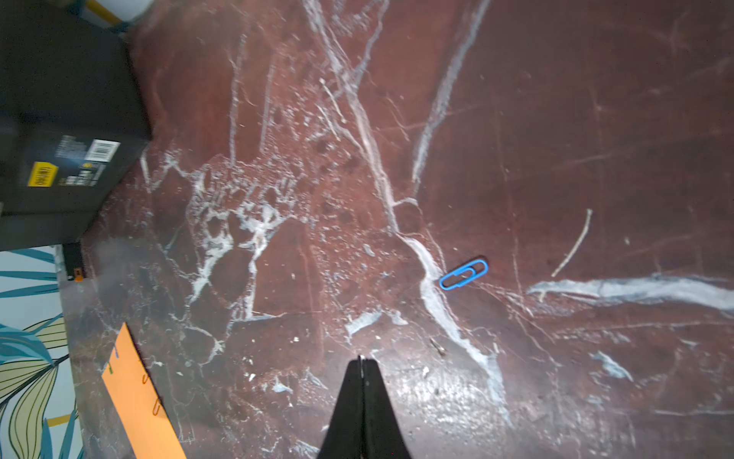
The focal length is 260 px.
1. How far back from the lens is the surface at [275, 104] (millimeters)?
213 mm
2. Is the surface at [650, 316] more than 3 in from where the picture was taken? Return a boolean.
true
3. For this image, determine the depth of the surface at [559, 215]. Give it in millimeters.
127 mm
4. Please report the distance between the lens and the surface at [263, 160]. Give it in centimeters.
22.4 cm
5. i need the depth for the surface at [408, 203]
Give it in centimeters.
16.4 cm
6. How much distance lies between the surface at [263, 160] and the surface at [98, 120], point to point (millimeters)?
196 mm
